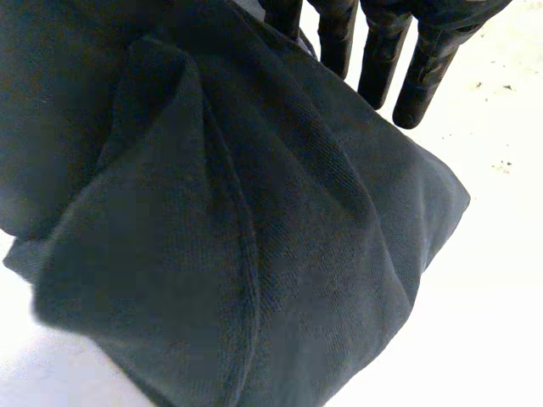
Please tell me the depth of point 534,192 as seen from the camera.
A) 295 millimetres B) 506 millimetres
B
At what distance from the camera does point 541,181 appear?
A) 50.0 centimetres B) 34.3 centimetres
A
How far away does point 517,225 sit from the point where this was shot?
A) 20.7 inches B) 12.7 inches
A
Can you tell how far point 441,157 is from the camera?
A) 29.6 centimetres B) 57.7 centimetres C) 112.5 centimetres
B
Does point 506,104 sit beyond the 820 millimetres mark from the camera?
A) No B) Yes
A
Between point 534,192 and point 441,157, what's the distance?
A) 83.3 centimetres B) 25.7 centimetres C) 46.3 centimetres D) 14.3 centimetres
D
